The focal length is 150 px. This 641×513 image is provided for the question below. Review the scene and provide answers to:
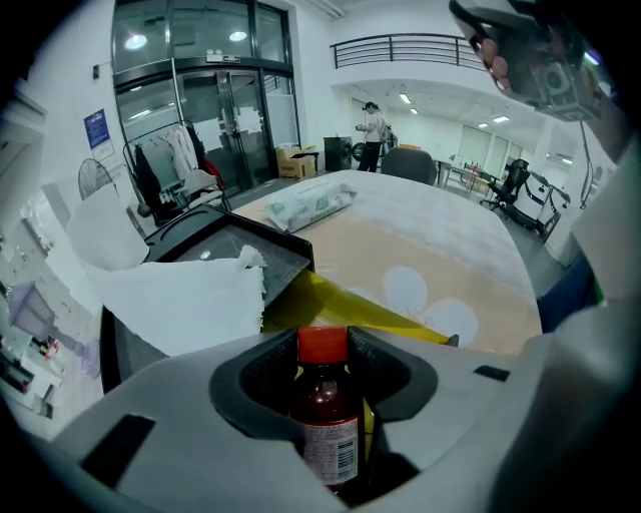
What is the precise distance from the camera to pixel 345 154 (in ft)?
11.35

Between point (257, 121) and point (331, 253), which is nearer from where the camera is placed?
point (331, 253)

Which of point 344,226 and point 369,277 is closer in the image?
point 369,277

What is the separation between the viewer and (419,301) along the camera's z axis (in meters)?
0.17

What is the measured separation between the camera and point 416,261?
0.22 m

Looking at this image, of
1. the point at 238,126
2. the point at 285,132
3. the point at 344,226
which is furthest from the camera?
the point at 285,132

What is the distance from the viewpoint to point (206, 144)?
6.467ft

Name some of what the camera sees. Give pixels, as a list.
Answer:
- small brown bottle [326, 411]

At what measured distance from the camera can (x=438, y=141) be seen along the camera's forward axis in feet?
14.03

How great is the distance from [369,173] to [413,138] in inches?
284.16

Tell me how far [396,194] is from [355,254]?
0.31m

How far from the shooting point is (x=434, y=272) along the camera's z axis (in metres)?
0.20

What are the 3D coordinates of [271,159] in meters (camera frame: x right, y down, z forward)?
(-1.132, -2.264, 3.153)

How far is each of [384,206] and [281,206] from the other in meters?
0.25

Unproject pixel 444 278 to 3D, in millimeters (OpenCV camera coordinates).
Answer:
(187, 34, 189)

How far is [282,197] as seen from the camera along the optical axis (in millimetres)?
301

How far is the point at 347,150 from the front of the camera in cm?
345.6

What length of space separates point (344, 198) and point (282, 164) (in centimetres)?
349.1
